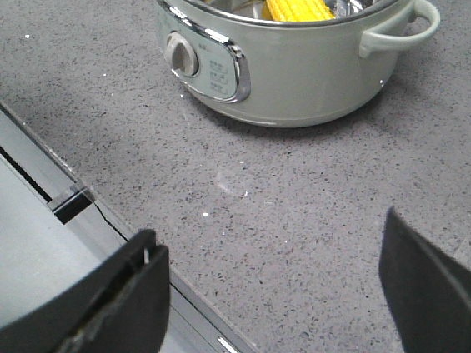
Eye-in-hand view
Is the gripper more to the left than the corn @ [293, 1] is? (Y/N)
Y
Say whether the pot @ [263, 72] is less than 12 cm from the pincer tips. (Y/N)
N
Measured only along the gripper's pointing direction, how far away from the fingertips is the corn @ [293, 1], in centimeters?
Still 32 cm.
